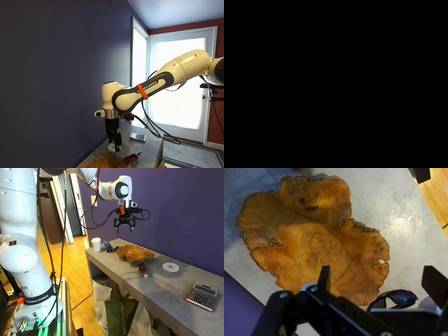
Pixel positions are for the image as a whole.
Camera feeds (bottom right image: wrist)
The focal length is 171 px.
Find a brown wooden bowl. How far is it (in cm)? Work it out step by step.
Position in the image: (310, 245)
Edges: (272, 274), (353, 218)
Apparent size = sqrt((353 - 272)**2 + (274 - 218)**2) = 98 px
Physical size ~ 19.7 cm
Distance from the camera = focal length * physical size / apparent size = 171 * 19.7 / 98 = 34.4 cm
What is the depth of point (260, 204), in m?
0.305
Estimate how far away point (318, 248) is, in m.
0.372
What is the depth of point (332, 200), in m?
0.323
